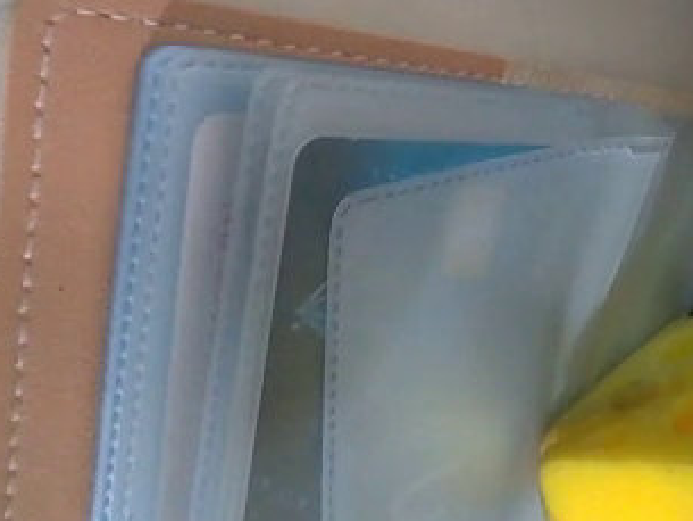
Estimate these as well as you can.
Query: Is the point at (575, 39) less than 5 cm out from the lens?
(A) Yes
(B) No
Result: B
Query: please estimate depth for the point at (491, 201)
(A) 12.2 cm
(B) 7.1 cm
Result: A
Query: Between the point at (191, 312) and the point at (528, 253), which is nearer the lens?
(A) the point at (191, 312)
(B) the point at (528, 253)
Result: A
